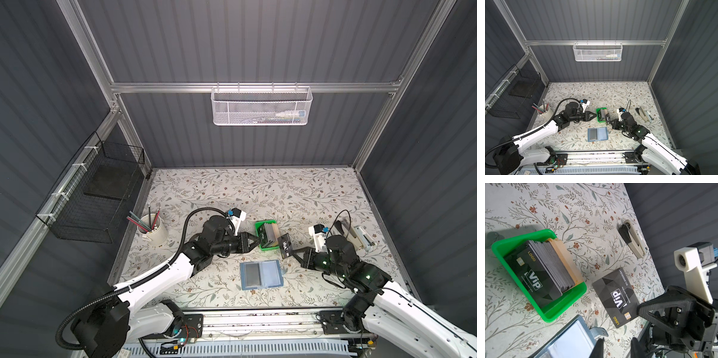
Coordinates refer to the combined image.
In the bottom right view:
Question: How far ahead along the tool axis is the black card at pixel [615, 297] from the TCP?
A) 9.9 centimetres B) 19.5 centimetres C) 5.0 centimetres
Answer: A)

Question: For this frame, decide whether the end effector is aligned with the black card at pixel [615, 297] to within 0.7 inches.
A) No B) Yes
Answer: A)

